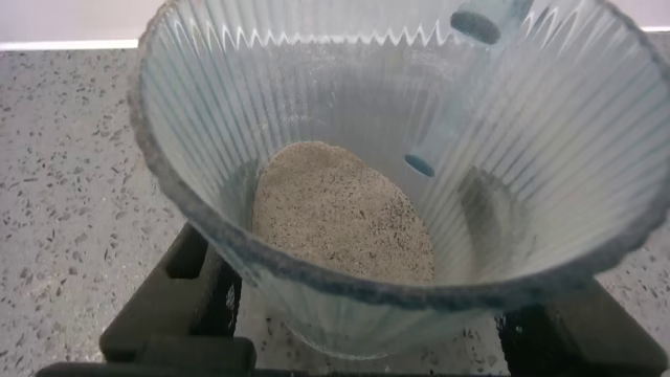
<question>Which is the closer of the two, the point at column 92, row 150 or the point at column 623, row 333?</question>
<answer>the point at column 623, row 333</answer>
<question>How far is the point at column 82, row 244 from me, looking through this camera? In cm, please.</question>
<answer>15.0 centimetres</answer>
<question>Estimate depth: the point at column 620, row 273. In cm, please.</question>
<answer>16.0 centimetres</answer>
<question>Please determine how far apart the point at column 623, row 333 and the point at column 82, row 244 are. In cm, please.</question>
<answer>18.9 centimetres</answer>
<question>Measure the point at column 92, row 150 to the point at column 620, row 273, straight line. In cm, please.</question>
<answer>26.7 centimetres</answer>
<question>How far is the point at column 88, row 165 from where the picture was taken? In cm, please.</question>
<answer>16.7 centimetres</answer>
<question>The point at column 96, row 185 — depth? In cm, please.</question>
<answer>16.3 centimetres</answer>
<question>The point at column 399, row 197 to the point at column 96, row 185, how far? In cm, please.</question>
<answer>14.6 centimetres</answer>
